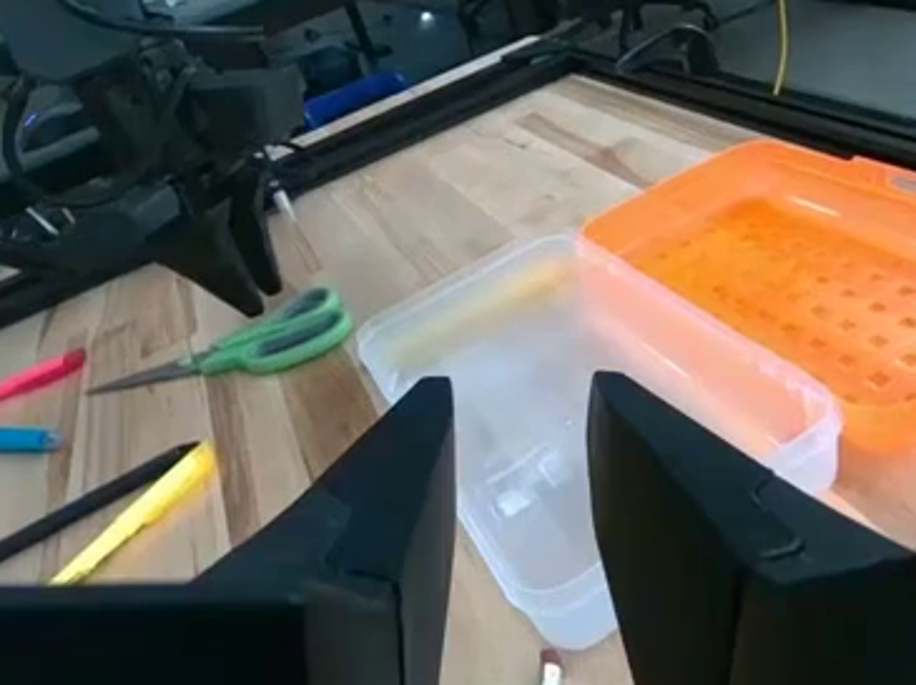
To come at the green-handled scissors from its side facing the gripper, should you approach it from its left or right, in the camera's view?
right
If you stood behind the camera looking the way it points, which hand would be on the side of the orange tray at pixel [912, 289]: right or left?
right
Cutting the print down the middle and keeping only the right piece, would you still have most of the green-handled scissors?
no
